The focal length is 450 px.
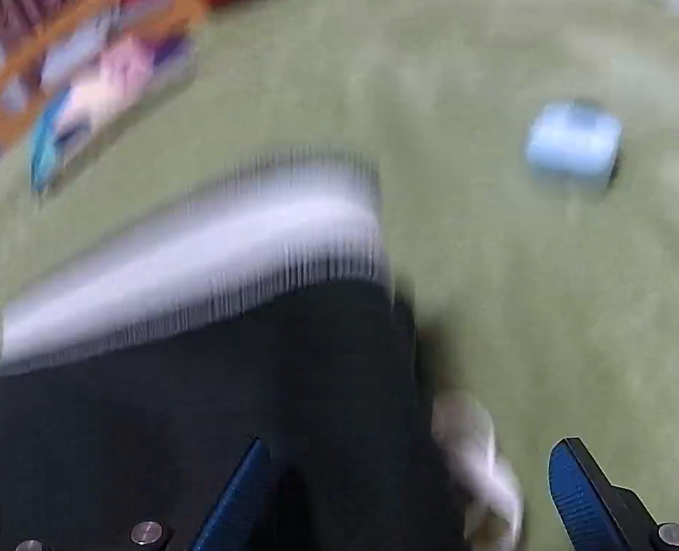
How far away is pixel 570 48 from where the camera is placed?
385 millimetres

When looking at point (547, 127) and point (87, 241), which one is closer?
point (547, 127)

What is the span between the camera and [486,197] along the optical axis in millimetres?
269

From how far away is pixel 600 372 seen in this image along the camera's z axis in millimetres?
173

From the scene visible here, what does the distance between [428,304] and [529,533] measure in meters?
0.126

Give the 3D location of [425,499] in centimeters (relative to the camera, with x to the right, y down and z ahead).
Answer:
(2.2, 6.1, 10.9)

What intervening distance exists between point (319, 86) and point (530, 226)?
12.64 inches

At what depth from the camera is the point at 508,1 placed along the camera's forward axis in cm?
52.8

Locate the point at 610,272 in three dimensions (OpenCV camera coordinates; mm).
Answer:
(141, -5, 204)

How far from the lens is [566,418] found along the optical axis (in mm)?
166

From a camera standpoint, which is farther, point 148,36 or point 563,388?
point 148,36

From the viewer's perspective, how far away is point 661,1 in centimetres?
44.1

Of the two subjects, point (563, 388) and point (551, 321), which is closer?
point (563, 388)

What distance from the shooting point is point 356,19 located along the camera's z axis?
60.8 cm

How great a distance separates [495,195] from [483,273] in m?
0.065

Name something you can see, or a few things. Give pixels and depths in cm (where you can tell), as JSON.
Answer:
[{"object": "white drawstring", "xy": [489, 476], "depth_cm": 15.6}, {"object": "pants", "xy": [228, 411]}, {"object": "small light blue case", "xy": [572, 142], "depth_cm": 24.5}]

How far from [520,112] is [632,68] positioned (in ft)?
0.505

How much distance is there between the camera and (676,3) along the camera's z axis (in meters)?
0.418
